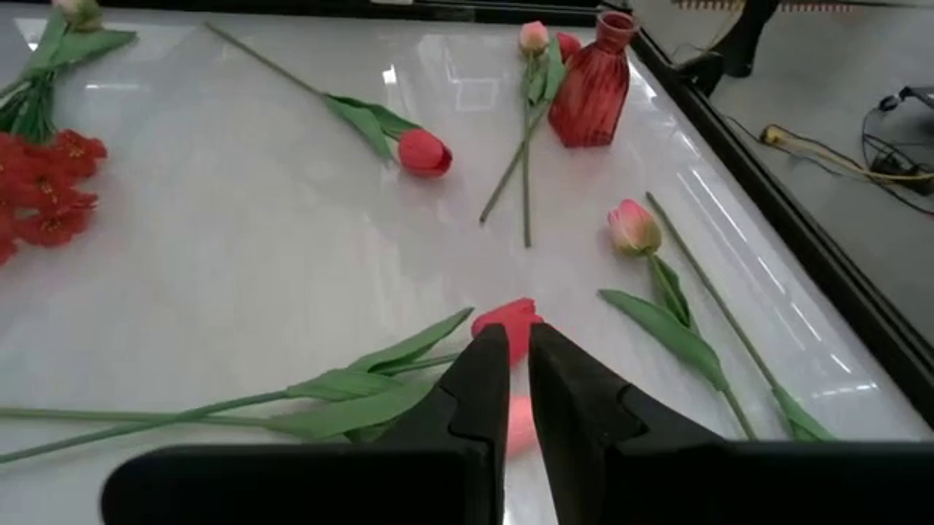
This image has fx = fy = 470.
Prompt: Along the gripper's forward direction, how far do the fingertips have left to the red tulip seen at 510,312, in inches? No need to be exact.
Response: 6 in along the approach axis.

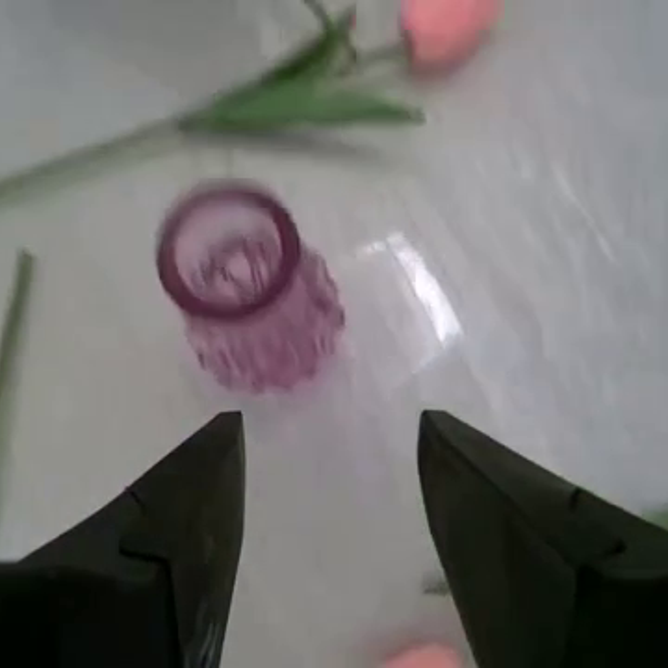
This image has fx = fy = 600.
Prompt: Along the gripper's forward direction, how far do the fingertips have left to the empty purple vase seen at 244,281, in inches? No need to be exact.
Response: 2 in along the approach axis.

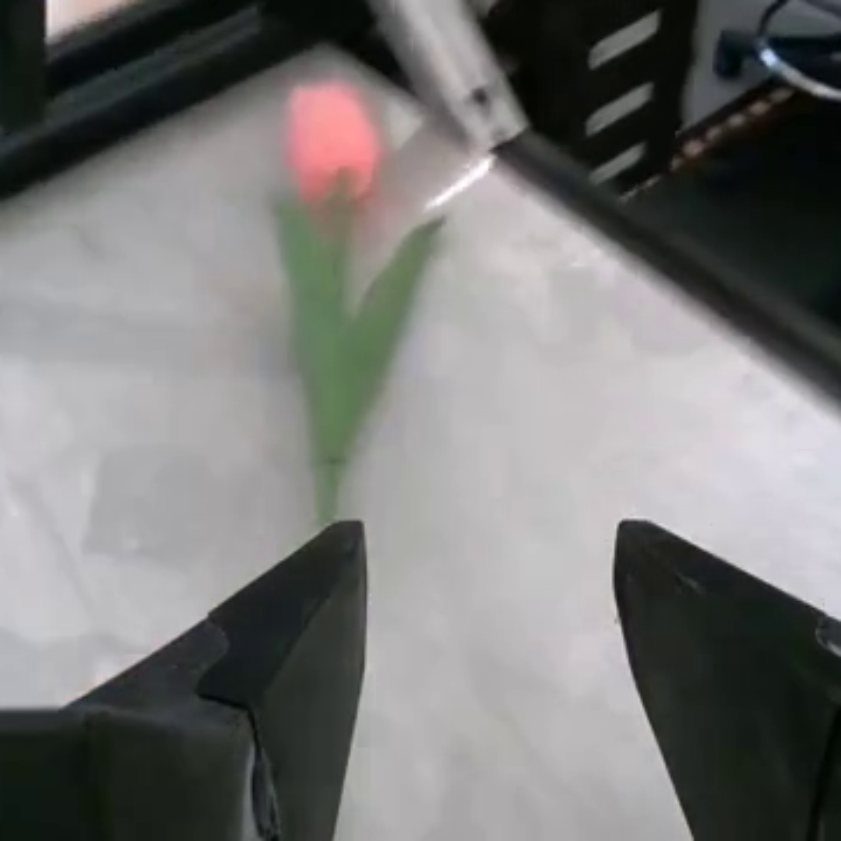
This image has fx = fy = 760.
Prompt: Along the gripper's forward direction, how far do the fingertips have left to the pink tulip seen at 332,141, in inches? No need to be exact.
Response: 7 in along the approach axis.

